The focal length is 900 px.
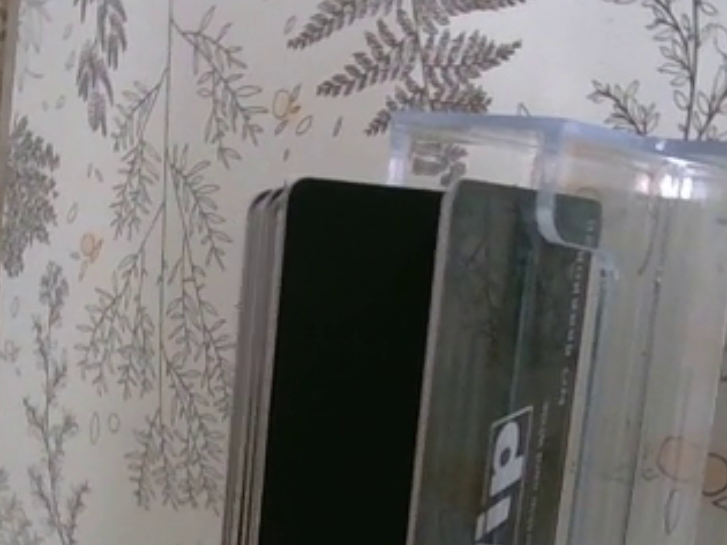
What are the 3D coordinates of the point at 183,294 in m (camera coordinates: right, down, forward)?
(-0.058, 0.007, 0.287)

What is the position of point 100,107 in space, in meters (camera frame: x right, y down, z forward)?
(-0.091, -0.057, 0.311)

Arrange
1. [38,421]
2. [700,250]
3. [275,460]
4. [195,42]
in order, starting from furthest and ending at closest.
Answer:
[38,421] > [195,42] > [700,250] > [275,460]

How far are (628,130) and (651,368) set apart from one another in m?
0.09

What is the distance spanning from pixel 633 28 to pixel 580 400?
0.11 metres

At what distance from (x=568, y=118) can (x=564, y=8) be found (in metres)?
0.03

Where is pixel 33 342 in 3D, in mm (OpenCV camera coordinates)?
(-125, 27, 337)

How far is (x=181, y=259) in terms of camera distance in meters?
0.29

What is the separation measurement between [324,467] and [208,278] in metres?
0.18

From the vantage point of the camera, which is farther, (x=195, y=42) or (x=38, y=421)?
(x=38, y=421)

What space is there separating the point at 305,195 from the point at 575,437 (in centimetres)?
5.6

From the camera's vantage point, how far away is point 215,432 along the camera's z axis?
0.28m

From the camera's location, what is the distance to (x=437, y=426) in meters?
0.11

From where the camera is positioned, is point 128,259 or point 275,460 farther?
point 128,259

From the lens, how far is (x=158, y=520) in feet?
0.97

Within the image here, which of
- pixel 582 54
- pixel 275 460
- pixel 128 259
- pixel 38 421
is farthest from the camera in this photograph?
pixel 38 421

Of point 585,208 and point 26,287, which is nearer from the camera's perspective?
point 585,208

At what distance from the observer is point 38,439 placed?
0.34m

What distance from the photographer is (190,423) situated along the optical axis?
0.29m

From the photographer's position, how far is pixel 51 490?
331mm

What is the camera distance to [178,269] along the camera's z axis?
288mm

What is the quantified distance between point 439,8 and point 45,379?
0.668ft

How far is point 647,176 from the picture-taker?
125 mm
